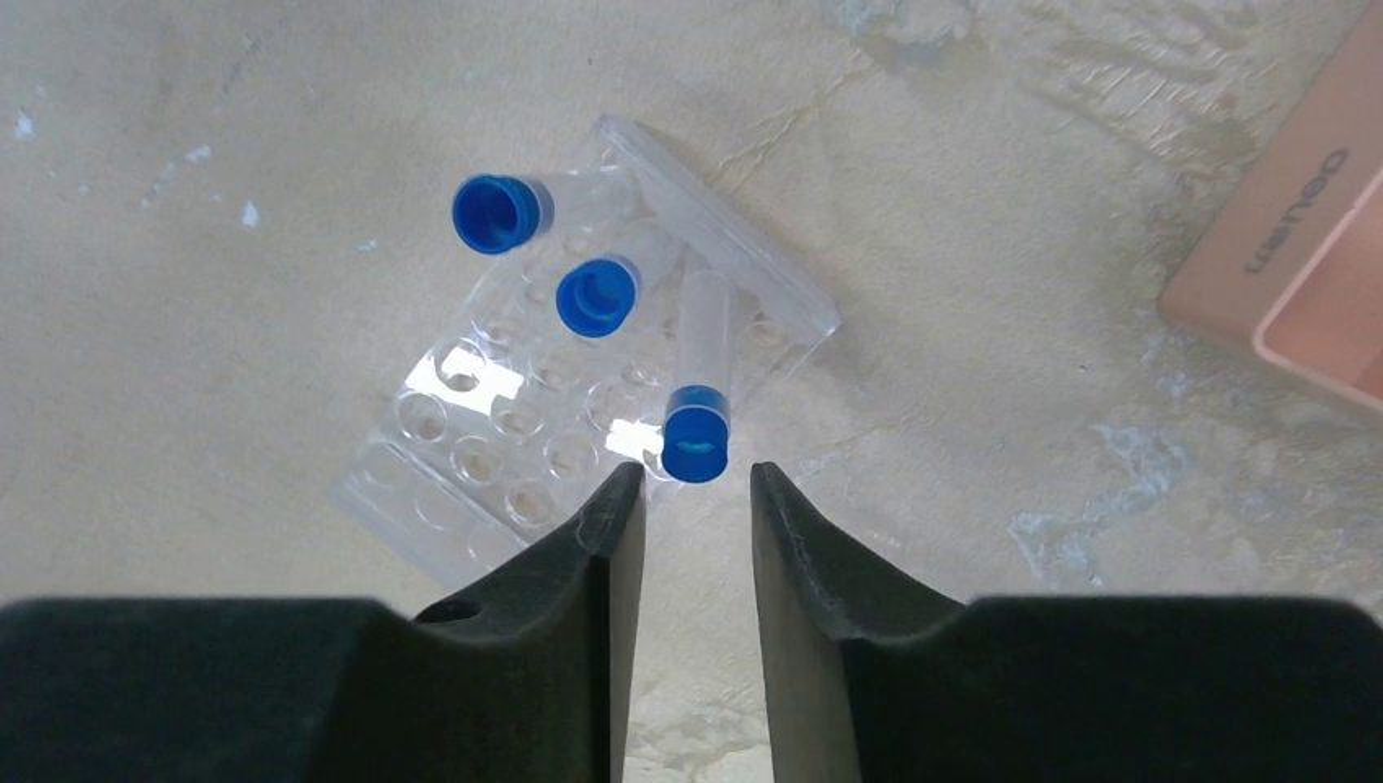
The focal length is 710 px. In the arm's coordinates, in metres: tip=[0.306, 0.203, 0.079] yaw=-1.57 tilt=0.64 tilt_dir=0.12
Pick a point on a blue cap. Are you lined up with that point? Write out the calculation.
Blue cap: at (597, 289)
Going straight down, the gripper lands at: (719, 392)
Offset right in the picture ~ -0.016 m
Offset up in the picture ~ 0.040 m
Picture right, in the arm's axes = (cos(yaw), sin(yaw)) = (cos(-1.57), sin(-1.57)) = (0.001, -1.000)
Picture up, in the arm's axes = (-sin(yaw), cos(yaw)) = (1.000, 0.001)
Move = offset right * picture right + offset up * picture up = -0.016 * (0.001, -1.000) + 0.040 * (1.000, 0.001) = (0.040, 0.016) m
Goal = tip + move = (0.306, 0.203) + (0.040, 0.016) = (0.346, 0.219) m
Length of the move = sqrt(0.040**2 + 0.016**2) = 0.043 m
Lined up (within 0.02 m)? 0.043 >= 0.02, so no
